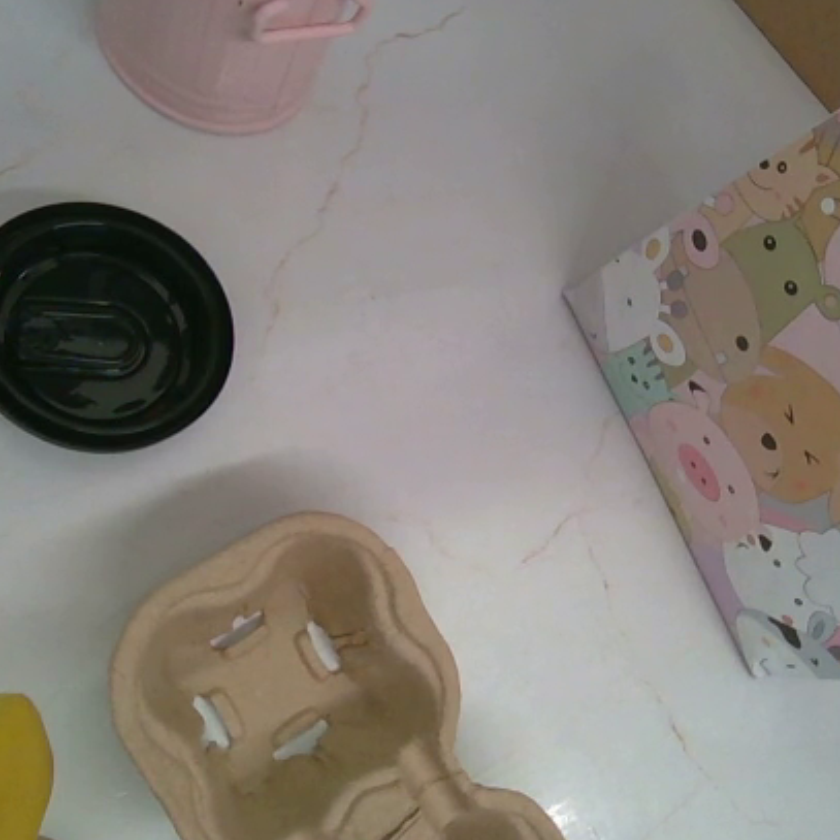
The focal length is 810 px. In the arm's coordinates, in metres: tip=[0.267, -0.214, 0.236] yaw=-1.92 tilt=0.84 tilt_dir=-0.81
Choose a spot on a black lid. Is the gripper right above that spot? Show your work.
Black lid: pixel (95, 331)
Going straight down, the gripper lands at: (184, 694)
Offset right in the picture ≈ -0.040 m
Offset up in the picture ≈ 0.126 m
Picture right, in the arm's axes = (cos(yaw), sin(yaw)) = (cos(-1.92), sin(-1.92)) = (-0.342, -0.940)
Picture up, in the arm's axes = (-sin(yaw), cos(yaw)) = (0.940, -0.342)
Move = offset right × picture right + offset up × picture up = -0.040 × (-0.342, -0.940) + 0.126 × (0.940, -0.342) = (0.132, -0.005) m
Goal = tip + move = (0.267, -0.214) + (0.132, -0.005) = (0.399, -0.219) m
Length of the move = √(0.132² + (-0.005)²) = 0.132 m
Lined up (within 0.02 m)? 0.132 ≥ 0.02, so no
